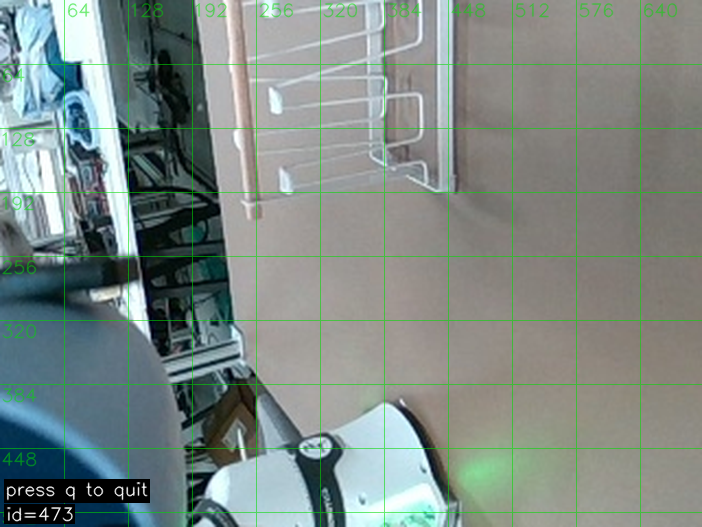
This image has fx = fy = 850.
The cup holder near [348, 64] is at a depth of 892 millimetres.
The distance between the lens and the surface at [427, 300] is 903 millimetres.
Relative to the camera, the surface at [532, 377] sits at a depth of 757 millimetres.
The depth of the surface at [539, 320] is 732 millimetres.
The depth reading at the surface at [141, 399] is 154 millimetres.
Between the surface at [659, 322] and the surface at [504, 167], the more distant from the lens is the surface at [504, 167].
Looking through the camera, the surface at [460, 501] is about 939 millimetres away.
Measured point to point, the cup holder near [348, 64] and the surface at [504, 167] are 245 millimetres apart.
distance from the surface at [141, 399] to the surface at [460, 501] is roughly 833 millimetres
